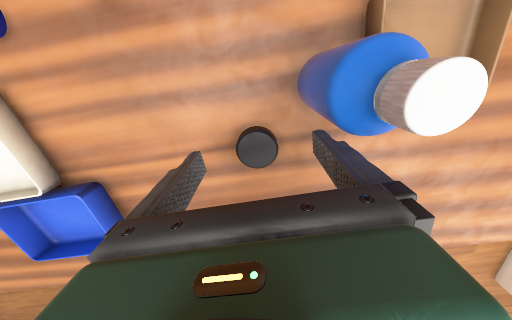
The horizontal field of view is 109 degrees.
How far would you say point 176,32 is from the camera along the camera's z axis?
0.585ft

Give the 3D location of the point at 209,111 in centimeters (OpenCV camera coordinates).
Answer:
(-5.3, -5.5, 21.0)

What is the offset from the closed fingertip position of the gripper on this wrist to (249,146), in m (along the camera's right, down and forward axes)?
(-0.008, -0.007, 0.025)

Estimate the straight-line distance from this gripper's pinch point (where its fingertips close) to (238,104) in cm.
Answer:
6.1

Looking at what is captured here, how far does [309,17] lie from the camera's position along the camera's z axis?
171mm

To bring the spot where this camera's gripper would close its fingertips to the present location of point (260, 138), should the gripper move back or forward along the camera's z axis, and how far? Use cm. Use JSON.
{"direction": "forward", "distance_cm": 2.1}

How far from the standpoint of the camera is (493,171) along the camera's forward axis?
0.23 metres

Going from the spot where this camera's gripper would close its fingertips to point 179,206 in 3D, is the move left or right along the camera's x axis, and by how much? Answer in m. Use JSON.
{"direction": "left", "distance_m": 0.055}

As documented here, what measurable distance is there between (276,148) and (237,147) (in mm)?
45

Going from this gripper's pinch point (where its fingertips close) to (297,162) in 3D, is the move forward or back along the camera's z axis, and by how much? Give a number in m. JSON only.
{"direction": "forward", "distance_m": 0.049}

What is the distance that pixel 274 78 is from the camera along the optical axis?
0.636 ft

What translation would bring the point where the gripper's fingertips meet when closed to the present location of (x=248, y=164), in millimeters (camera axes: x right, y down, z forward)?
(-10, 13, 35)

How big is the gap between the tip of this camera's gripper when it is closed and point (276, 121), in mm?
51

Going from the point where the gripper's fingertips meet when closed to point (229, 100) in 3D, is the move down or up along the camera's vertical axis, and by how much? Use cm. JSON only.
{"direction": "up", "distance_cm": 5.8}

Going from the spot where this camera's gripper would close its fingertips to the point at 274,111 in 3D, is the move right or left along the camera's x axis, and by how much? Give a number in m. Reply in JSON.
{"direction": "right", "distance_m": 0.020}

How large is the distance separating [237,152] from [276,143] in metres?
0.05

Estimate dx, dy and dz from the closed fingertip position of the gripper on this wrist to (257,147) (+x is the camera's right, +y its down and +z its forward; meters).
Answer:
(0.001, -0.006, 0.026)

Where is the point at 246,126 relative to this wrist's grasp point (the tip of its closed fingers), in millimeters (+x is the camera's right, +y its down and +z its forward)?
(-12, -31, 31)

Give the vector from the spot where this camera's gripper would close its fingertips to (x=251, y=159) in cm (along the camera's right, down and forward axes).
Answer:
(-0.6, 0.7, 3.2)

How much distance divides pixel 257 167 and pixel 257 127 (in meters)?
0.05
